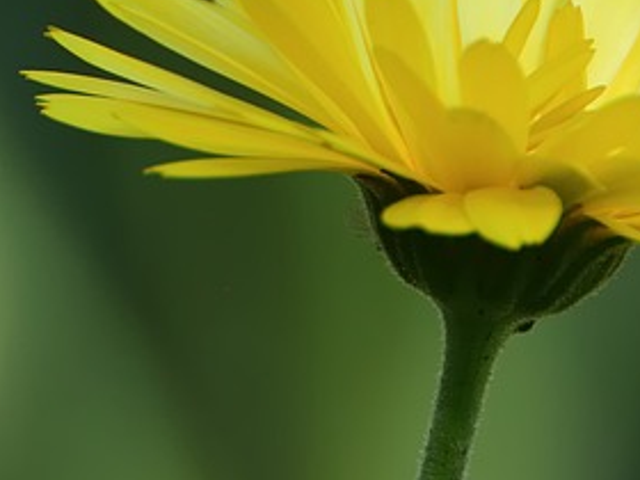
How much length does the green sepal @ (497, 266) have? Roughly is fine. 14 millimeters
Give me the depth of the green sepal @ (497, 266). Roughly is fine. 171 millimeters
